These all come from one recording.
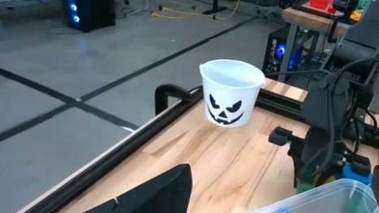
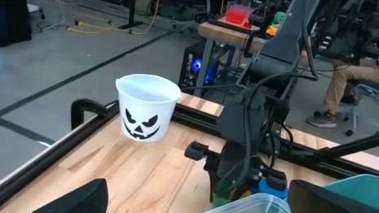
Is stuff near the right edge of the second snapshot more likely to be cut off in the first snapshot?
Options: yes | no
yes
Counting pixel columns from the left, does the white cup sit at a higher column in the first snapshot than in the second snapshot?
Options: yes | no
yes
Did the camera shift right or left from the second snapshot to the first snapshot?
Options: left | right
left
